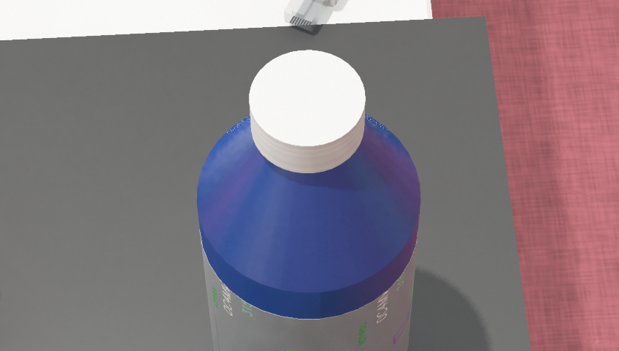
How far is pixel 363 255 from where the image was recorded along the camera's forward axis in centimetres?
47.9

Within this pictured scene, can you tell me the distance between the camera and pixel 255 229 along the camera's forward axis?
47.6 centimetres

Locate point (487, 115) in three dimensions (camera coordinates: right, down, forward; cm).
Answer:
(6.4, -2.2, 64.1)

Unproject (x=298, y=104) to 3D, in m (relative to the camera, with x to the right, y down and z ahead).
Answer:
(-0.003, -0.018, 0.455)

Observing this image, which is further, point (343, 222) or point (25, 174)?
point (25, 174)

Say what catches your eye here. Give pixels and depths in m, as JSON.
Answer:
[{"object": "bottle", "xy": [309, 218], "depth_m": 0.469}]

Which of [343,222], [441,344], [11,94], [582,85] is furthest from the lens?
[582,85]

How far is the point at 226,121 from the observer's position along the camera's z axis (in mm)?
640

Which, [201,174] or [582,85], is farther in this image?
[582,85]

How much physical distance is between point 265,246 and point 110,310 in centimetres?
13.8

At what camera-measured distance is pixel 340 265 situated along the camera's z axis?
477 mm

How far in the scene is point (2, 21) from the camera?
0.668 meters

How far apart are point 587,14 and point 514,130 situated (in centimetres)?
12.9

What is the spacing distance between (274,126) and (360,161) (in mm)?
30

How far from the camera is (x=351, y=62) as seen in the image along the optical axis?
25.75 inches

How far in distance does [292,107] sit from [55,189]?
0.632 feet

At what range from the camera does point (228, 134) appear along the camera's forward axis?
0.499m

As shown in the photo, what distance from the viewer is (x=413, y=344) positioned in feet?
1.944
